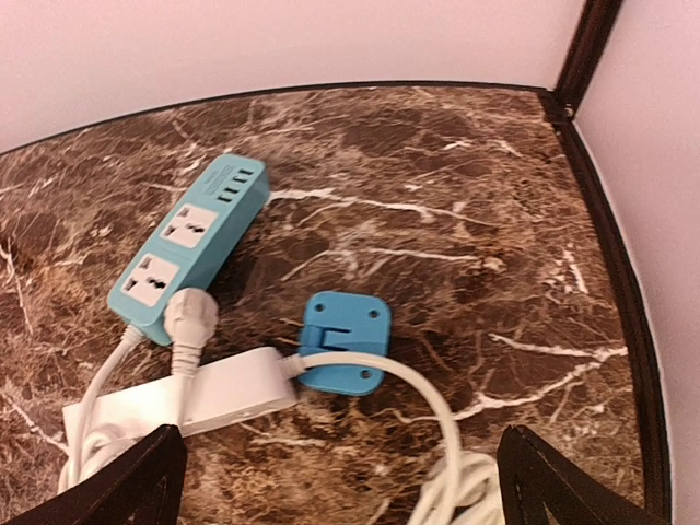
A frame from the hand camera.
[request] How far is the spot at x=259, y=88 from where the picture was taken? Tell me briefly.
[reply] Close to 40.7 cm.
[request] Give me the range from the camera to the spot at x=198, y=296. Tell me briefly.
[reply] About 20.8 cm from the camera.
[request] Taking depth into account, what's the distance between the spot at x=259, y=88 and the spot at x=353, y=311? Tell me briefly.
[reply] Looks like 30.8 cm.
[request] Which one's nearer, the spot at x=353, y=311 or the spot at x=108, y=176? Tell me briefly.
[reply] The spot at x=353, y=311, by the look of it.
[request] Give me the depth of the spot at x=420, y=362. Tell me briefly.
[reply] Roughly 23.9 cm from the viewpoint.
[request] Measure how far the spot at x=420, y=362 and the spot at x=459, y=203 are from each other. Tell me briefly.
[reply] Approximately 13.4 cm.
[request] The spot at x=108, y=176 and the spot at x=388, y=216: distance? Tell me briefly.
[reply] It's about 30.0 cm.
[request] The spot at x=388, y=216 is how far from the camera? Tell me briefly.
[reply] Roughly 29.3 cm.
